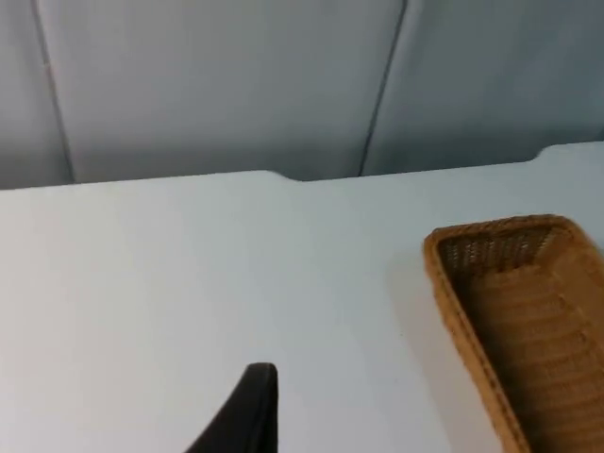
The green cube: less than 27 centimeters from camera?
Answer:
I can't answer that: there isn't a green cube in the photo.
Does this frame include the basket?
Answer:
Yes
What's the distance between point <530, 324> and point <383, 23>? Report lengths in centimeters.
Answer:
Approximately 39 centimeters
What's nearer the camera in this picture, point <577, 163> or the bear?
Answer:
I'd need a view that shows the bear, and this one doesn't.
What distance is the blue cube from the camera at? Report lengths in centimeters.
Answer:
I can't spot any blue cube.
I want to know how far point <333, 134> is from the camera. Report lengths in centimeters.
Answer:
Approximately 82 centimeters
